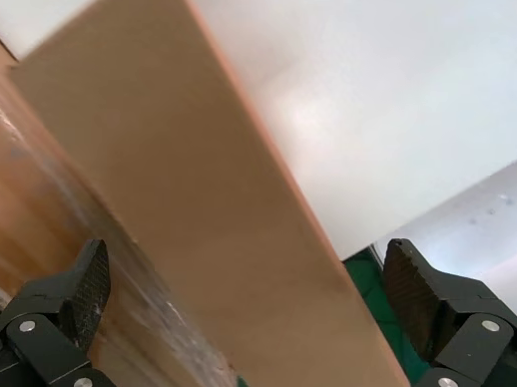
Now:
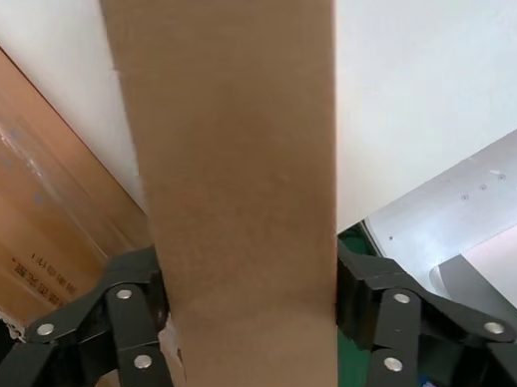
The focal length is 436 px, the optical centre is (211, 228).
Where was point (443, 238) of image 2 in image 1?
[453, 261]
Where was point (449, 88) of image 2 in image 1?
[453, 120]
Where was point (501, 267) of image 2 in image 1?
[512, 290]
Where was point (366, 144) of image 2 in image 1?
[374, 172]
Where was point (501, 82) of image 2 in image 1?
[502, 115]
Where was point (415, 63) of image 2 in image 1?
[420, 97]
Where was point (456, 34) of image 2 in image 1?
[458, 71]
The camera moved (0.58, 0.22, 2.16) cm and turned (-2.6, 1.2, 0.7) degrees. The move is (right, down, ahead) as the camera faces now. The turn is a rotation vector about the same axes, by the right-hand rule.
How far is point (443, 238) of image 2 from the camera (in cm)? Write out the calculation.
In image 1: (453, 261)
Lens distortion: small
Without the rotation = (453, 261) rotated by (2.6, -1.2, -0.7) degrees = (441, 238)
Parallax in x = 441 - 443 = -2 px, too small to triangulate
Estimated depth: about 85.6 cm
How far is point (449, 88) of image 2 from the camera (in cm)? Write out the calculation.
In image 1: (453, 120)
Lens distortion: small
Without the rotation = (453, 120) rotated by (2.6, -1.2, -0.7) degrees = (443, 97)
Parallax in y = 97 - 88 = 9 px, too small to triangulate
Estimated depth: about 37.4 cm
